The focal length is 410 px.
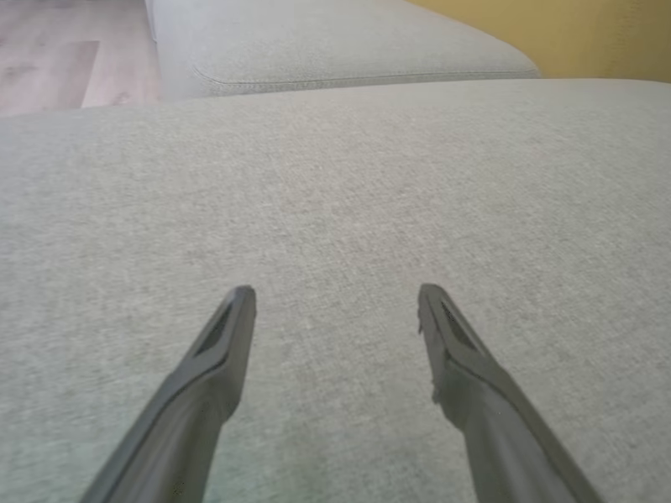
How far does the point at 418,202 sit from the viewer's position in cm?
19.2

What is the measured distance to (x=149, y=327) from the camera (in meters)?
0.130

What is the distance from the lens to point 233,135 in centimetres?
24.3

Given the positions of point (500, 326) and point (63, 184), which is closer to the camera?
point (500, 326)

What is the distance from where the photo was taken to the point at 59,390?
112 millimetres

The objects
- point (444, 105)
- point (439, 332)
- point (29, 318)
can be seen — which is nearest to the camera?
point (439, 332)

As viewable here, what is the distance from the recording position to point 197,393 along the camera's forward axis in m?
0.073

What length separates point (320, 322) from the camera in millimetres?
136

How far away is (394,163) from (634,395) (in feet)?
0.482

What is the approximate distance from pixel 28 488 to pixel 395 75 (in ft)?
1.844

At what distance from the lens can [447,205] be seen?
0.633 feet

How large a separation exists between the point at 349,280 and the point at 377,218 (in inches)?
1.60

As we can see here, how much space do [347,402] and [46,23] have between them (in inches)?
109.89

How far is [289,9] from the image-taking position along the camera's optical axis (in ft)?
2.250

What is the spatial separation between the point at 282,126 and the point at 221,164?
0.061m

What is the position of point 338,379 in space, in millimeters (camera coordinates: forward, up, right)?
(121, -38, 1)

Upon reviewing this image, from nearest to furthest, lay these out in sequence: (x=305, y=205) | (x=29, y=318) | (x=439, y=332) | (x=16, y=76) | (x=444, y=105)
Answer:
1. (x=439, y=332)
2. (x=29, y=318)
3. (x=305, y=205)
4. (x=444, y=105)
5. (x=16, y=76)

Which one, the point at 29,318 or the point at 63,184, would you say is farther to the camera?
the point at 63,184

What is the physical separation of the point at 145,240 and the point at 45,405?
7.1 cm

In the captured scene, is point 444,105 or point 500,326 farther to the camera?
point 444,105

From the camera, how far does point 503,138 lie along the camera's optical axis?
0.258 metres

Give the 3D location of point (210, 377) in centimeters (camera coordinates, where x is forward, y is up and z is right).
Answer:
(7.6, -2.4, -2.3)

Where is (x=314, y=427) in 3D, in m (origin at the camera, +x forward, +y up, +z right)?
(0.110, -0.048, -0.006)
